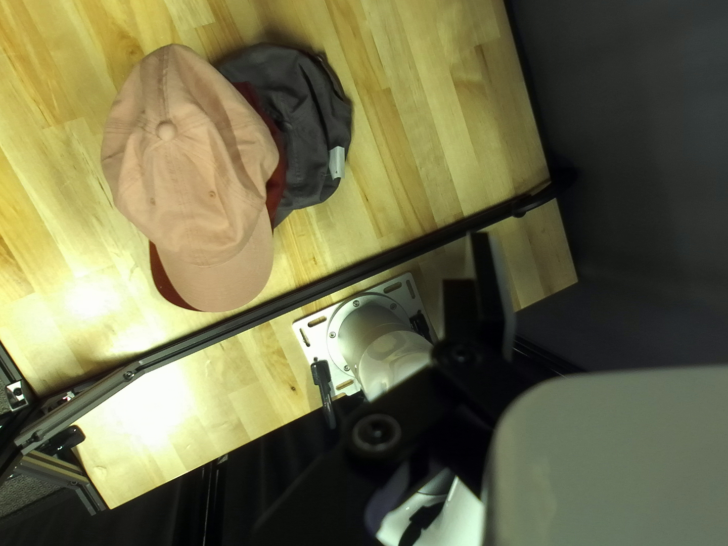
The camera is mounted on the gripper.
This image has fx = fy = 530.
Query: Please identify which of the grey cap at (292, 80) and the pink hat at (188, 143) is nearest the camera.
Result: I'd say the pink hat.
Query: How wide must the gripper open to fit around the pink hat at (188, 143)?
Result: That'd be about 17 centimetres.
